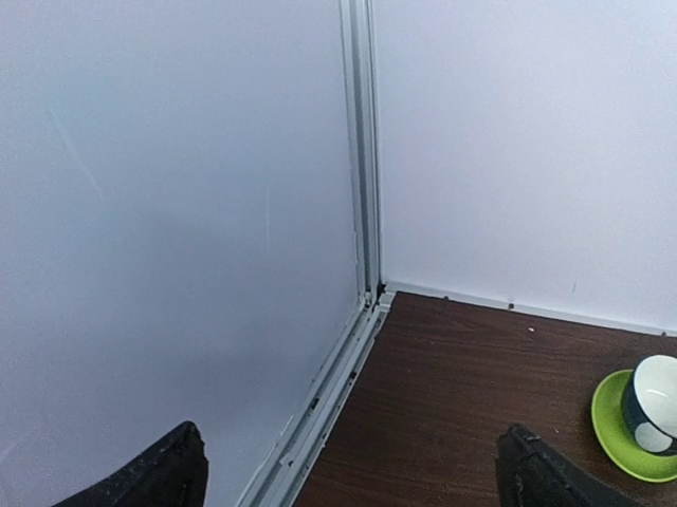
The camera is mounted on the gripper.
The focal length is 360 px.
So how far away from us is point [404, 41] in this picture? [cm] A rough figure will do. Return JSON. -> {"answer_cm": 37}
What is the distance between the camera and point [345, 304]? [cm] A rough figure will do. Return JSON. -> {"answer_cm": 49}
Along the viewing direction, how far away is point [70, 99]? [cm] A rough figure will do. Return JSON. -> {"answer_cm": 12}
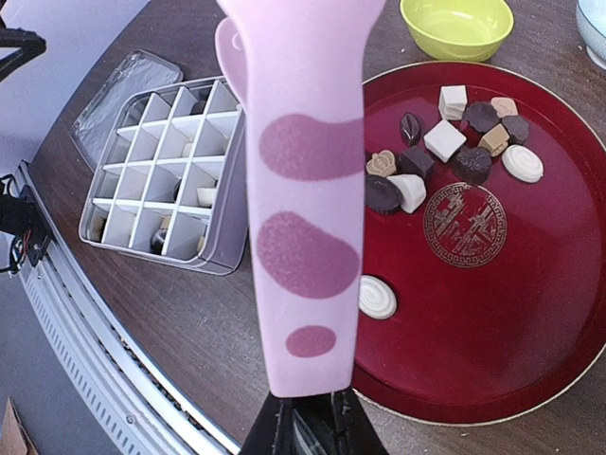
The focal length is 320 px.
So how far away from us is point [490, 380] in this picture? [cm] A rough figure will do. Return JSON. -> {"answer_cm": 20}
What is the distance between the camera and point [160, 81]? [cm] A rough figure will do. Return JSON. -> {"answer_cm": 40}
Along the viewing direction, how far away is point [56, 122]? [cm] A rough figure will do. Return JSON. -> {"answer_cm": 50}
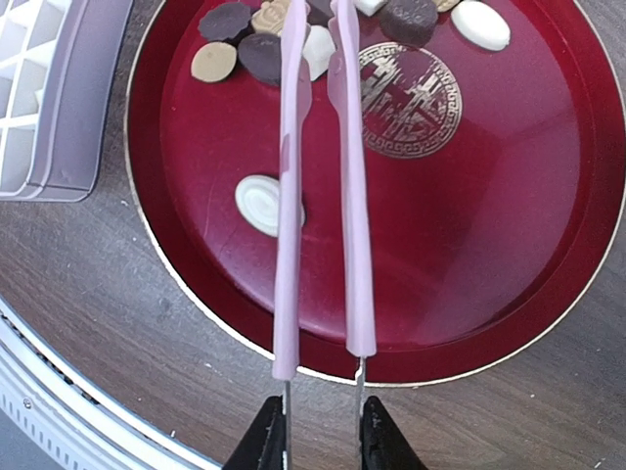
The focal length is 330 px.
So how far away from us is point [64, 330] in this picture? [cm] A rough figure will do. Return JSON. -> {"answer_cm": 19}
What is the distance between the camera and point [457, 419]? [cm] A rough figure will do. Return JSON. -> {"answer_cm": 18}
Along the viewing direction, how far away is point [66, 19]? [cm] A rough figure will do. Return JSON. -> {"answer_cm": 12}
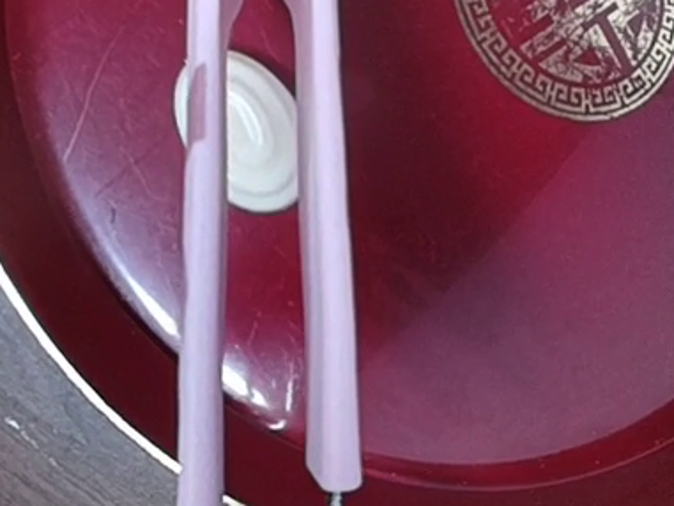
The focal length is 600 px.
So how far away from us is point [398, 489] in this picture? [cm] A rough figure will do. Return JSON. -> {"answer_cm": 16}
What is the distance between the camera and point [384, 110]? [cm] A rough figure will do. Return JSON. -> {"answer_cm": 14}
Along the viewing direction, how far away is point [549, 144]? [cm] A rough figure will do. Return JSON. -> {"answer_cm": 14}
